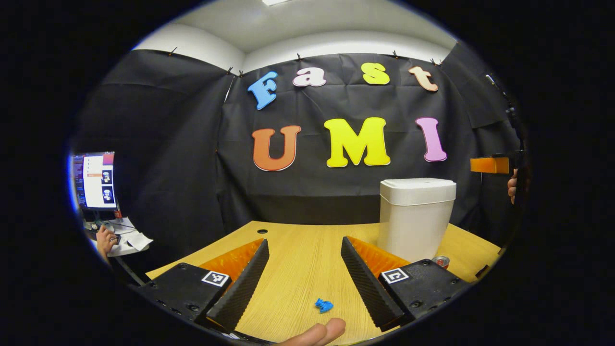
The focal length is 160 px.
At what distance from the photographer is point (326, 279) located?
0.306 m

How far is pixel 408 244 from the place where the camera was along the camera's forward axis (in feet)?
0.880

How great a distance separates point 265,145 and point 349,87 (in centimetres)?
63.7

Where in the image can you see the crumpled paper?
(324, 305)

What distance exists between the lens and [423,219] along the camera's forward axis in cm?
25.5

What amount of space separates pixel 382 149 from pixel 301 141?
1.398 feet

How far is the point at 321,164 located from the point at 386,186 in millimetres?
448

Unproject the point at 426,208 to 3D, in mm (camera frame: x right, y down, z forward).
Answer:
(266, 79, 251)

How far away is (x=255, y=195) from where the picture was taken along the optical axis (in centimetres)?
79.1

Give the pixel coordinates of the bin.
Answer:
(416, 216)

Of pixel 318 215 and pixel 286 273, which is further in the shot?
pixel 318 215

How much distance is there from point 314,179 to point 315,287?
0.552 meters

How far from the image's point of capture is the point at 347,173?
72.4 centimetres

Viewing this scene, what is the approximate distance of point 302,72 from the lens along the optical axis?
80.4 centimetres

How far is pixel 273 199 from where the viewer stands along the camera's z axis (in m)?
0.773

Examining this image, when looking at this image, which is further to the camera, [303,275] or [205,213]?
[205,213]

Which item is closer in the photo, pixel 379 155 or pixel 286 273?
pixel 286 273

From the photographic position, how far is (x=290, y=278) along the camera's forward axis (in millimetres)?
316

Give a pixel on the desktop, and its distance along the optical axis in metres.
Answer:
(298, 259), 0.414 metres

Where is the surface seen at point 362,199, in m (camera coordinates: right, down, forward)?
(0.271, 0.123, 0.685)
